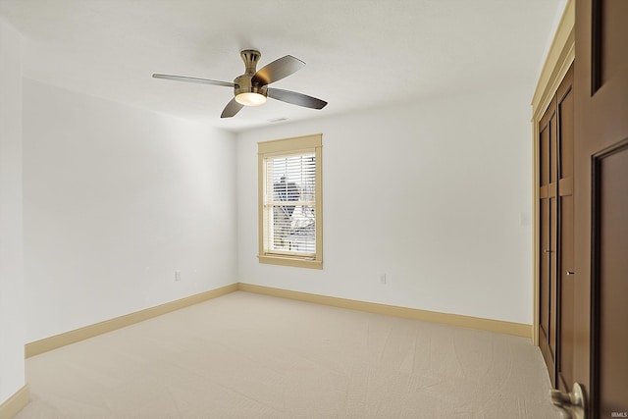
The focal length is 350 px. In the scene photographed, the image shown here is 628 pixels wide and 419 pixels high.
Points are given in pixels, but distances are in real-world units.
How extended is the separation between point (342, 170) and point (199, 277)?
254cm

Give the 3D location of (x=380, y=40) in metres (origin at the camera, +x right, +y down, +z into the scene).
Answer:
(0.48, -1.23, 2.54)

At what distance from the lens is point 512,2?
2.08m

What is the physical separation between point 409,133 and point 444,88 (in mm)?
673

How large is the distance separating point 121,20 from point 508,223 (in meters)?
3.82

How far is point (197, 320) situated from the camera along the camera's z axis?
13.7ft

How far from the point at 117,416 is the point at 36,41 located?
2.63 metres

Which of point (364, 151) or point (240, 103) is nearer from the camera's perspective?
point (240, 103)

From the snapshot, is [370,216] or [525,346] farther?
[370,216]

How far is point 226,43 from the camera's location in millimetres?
2555

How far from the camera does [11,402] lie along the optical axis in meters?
2.26

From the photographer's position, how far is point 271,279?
532cm

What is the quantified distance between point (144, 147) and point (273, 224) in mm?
2105

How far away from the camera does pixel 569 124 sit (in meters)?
2.05

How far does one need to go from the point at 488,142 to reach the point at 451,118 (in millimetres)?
479

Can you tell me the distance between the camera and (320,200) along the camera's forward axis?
4.81 m

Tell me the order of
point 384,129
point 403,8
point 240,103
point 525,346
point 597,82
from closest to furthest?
point 597,82
point 403,8
point 240,103
point 525,346
point 384,129

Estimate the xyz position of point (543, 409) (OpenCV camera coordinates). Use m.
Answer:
(1.50, 1.31, 2.29)

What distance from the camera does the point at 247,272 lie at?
5.57m

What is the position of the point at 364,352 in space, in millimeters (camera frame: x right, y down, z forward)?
(466, 1320, 3219)

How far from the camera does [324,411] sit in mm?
2301

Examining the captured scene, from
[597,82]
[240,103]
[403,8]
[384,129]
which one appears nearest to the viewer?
[597,82]

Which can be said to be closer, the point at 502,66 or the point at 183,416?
the point at 183,416
